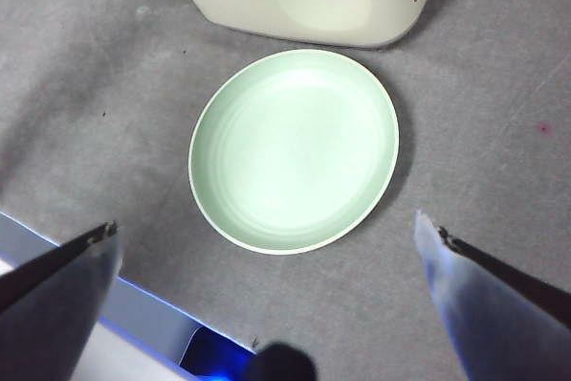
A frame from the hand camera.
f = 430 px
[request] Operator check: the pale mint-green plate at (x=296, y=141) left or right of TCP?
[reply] Right.
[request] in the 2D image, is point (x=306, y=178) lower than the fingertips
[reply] No.
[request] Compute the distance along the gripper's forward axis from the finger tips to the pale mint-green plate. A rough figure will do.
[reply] 27 centimeters.
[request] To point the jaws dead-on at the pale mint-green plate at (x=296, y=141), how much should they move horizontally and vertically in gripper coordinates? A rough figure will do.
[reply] Right by 2 centimeters and down by 7 centimeters.
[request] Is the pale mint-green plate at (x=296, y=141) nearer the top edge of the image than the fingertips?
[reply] Yes.
